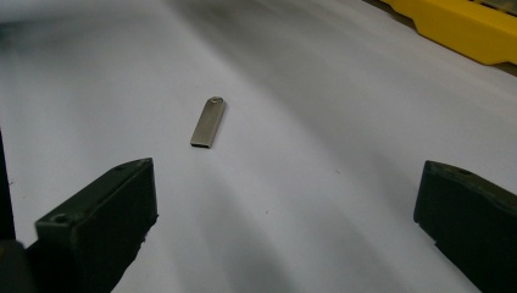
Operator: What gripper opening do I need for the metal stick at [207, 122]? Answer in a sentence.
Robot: My estimate is 0.6in.
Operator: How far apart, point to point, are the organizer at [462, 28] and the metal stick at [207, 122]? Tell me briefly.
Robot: 6.8in
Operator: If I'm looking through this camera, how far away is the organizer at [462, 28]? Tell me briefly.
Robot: About 6.6in from the camera.
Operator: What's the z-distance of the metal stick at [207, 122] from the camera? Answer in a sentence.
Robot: The camera is 6.6in from the metal stick at [207, 122].
